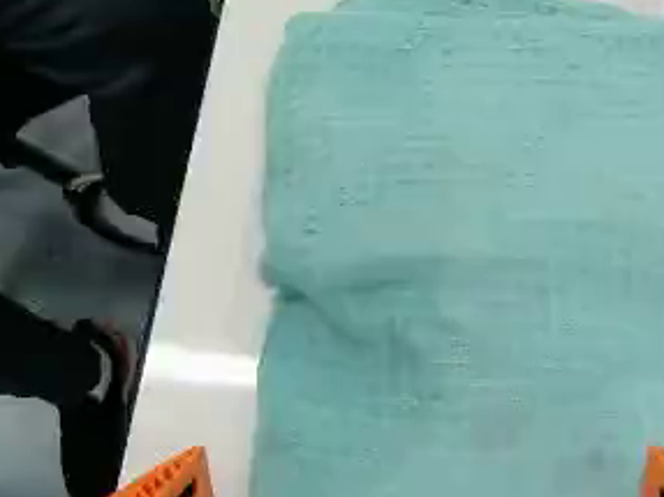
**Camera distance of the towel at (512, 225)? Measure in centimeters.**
19.1 cm

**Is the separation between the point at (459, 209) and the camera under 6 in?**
No

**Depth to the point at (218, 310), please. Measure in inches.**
8.4 in

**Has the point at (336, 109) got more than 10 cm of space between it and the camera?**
Yes

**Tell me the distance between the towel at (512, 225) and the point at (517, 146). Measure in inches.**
1.4 in

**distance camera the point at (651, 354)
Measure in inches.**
6.9 in

